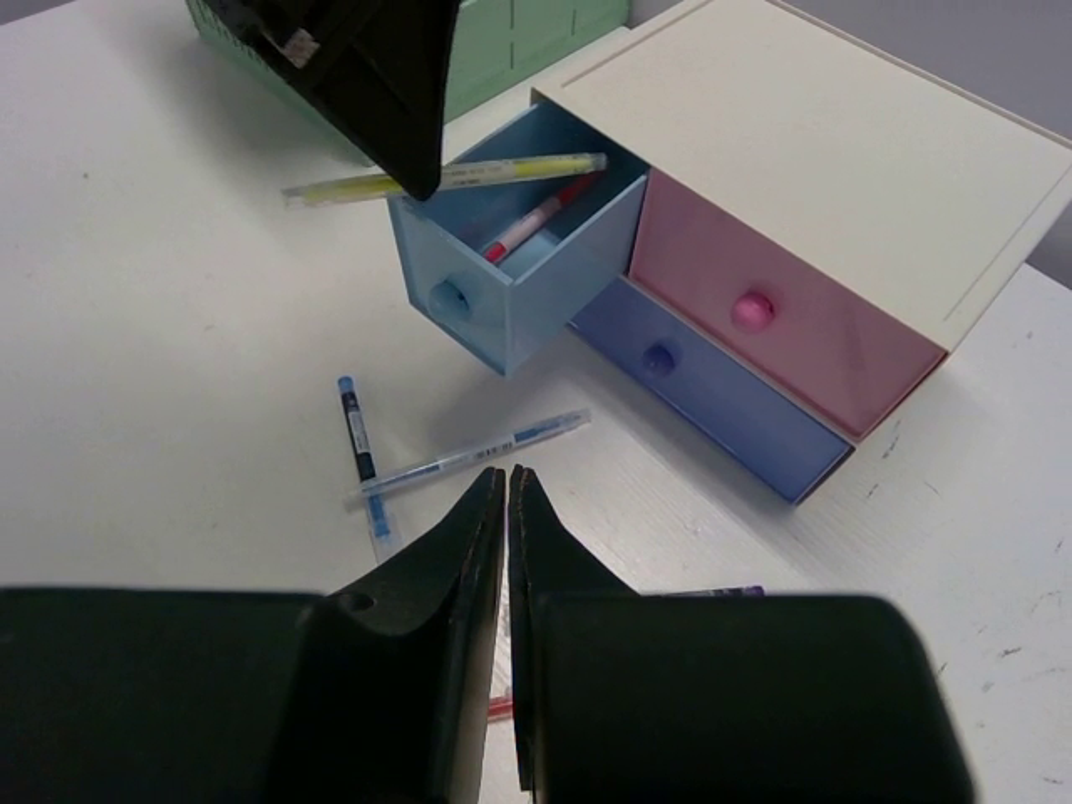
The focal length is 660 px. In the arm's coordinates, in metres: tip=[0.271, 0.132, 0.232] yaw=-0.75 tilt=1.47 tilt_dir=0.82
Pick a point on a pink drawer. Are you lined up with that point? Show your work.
Pink drawer: at (769, 293)
Going straight down, the gripper lands at: (501, 682)
Error right in the image ≈ 0.117 m
Error up in the image ≈ 0.144 m
Image right, in the arm's axes = (cos(yaw), sin(yaw)) = (cos(-0.75), sin(-0.75)) = (0.732, -0.682)
Image up, in the arm's axes = (-sin(yaw), cos(yaw)) = (0.682, 0.732)
Move = error right × image right + error up × image up = 0.117 × (0.732, -0.682) + 0.144 × (0.682, 0.732) = (0.184, 0.026) m
Goal = tip + move = (0.271, 0.132) + (0.184, 0.026) = (0.455, 0.158) m
Distance to move = √(0.184² + 0.026²) = 0.186 m
Lined up (within 0.02 m)? 0.186 ≥ 0.02, so no
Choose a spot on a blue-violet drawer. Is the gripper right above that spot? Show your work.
Blue-violet drawer: at (704, 379)
Going straight down, the gripper lands at: (501, 682)
Error right in the image ≈ 0.110 m
Error up in the image ≈ 0.156 m
Image right, in the arm's axes = (cos(yaw), sin(yaw)) = (cos(-0.75), sin(-0.75)) = (0.732, -0.682)
Image up, in the arm's axes = (-sin(yaw), cos(yaw)) = (0.682, 0.732)
Move = error right × image right + error up × image up = 0.110 × (0.732, -0.682) + 0.156 × (0.682, 0.732) = (0.187, 0.039) m
Goal = tip + move = (0.271, 0.132) + (0.187, 0.039) = (0.458, 0.171) m
Distance to move = √(0.187² + 0.039²) = 0.191 m
Lined up (within 0.02 m)? 0.191 ≥ 0.02, so no
